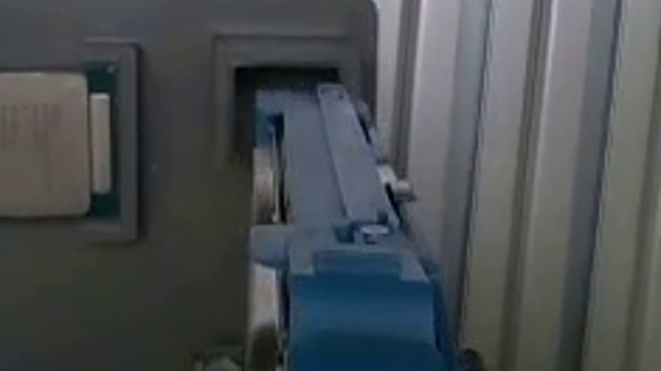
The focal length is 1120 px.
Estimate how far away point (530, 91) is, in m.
0.34
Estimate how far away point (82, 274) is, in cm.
33.7
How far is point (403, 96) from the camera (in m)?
0.34
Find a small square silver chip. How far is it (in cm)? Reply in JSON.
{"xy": [23, 122], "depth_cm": 31.7}
